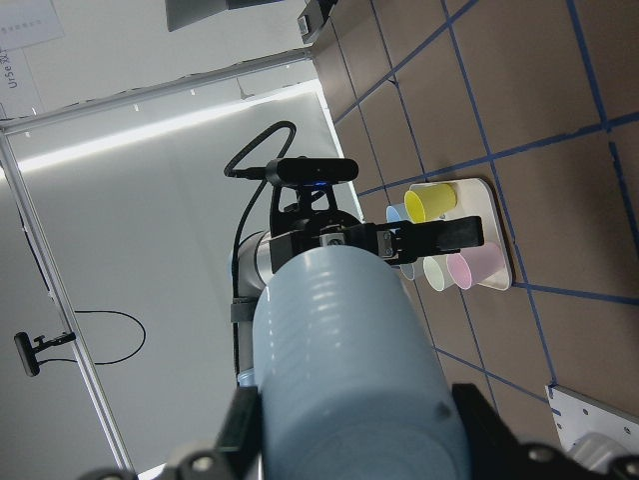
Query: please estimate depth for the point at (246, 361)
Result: 0.494 m
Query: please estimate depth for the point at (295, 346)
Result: 0.144 m
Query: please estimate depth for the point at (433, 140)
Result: 0.956 m
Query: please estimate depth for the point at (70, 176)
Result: 2.180 m
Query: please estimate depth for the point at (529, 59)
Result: 0.651 m
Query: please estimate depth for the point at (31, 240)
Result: 1.274 m
